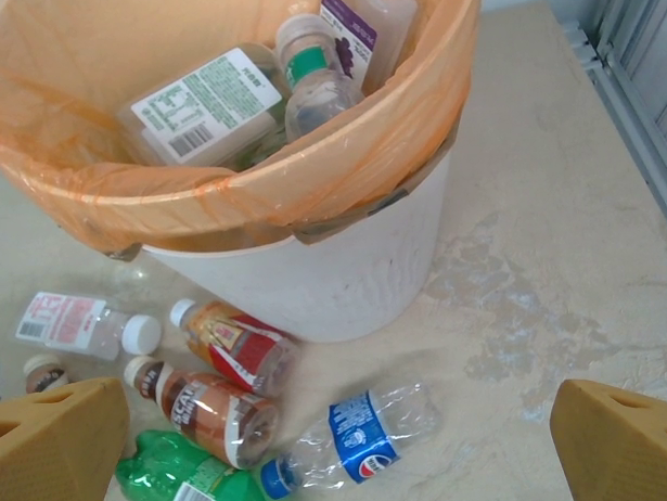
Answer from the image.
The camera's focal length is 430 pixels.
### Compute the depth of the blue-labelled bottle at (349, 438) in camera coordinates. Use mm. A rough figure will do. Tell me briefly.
I'd say 341 mm.

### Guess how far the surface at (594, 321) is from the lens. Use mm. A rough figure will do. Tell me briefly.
The camera is 383 mm from the surface at (594, 321).

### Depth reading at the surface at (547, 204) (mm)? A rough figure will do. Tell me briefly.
The depth is 441 mm.

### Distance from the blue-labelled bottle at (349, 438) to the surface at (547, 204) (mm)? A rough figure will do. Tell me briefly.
About 305 mm, straight-line.

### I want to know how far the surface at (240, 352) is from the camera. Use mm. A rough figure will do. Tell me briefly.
About 377 mm.

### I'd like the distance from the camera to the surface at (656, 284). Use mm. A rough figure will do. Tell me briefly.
Its depth is about 386 mm.

